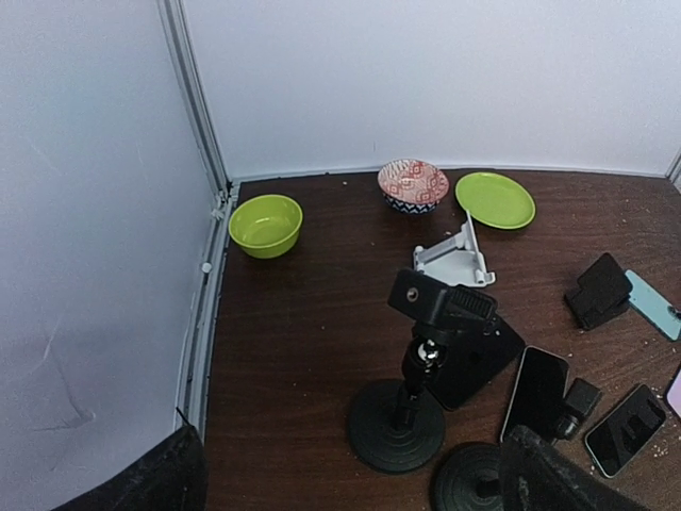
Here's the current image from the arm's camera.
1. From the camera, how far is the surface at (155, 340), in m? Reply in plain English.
The camera sees the surface at (155, 340) at a depth of 0.411 metres.
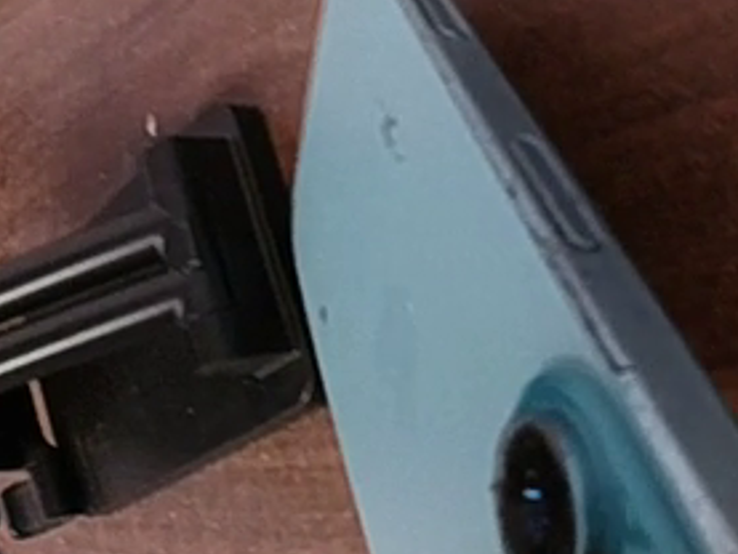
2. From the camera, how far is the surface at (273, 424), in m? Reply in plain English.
The camera sees the surface at (273, 424) at a depth of 0.191 metres.
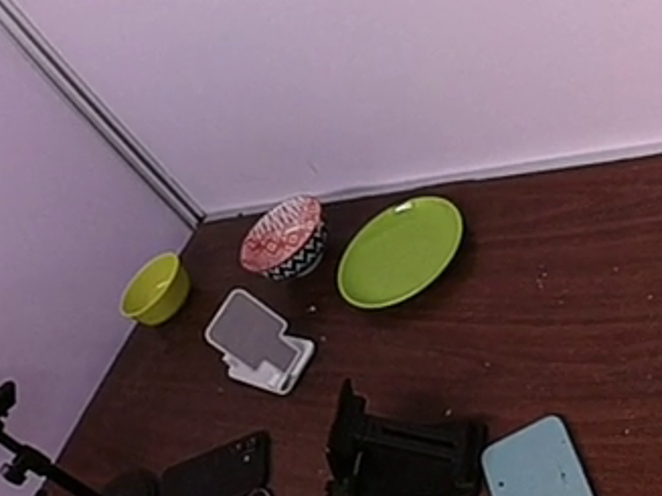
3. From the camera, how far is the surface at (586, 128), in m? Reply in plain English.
The camera sees the surface at (586, 128) at a depth of 0.668 metres.
